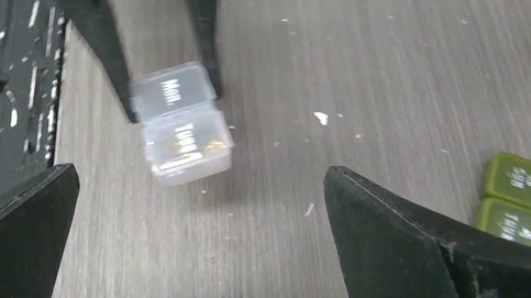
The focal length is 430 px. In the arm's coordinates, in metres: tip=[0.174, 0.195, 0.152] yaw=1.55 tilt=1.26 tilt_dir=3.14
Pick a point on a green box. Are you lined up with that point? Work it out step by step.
Green box: at (517, 179)
Where the gripper would land if it went straight down: (214, 232)
Offset right in the picture ~ 0.179 m
Offset up in the picture ~ 0.024 m
Picture right, in the arm's axes = (cos(yaw), sin(yaw)) = (cos(1.55), sin(1.55)) = (0.021, 1.000)
Picture up, in the arm's axes = (-sin(yaw), cos(yaw)) = (-1.000, 0.021)
Move = offset right * picture right + offset up * picture up = 0.179 * (0.021, 1.000) + 0.024 * (-1.000, 0.021) = (-0.020, 0.180) m
Goal = tip + move = (0.174, 0.195) + (-0.020, 0.180) = (0.154, 0.375) m
Length of the move = sqrt((-0.020)**2 + 0.180**2) = 0.181 m
Lined up (within 0.02 m)? 0.181 >= 0.02, so no
